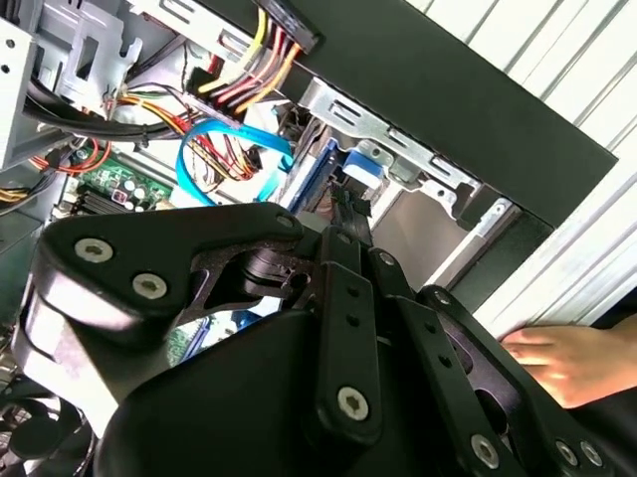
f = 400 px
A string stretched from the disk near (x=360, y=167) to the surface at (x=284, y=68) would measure 5.4 centimetres.
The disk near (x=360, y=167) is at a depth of 16.8 centimetres.
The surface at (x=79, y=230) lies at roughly 7.2 centimetres from the camera.
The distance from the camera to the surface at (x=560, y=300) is 40.6 centimetres.
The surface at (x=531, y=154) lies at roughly 15.4 centimetres from the camera.
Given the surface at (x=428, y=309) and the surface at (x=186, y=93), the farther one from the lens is the surface at (x=186, y=93).
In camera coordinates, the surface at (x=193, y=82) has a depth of 14.5 centimetres.
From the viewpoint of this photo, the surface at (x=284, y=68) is 13.3 centimetres away.
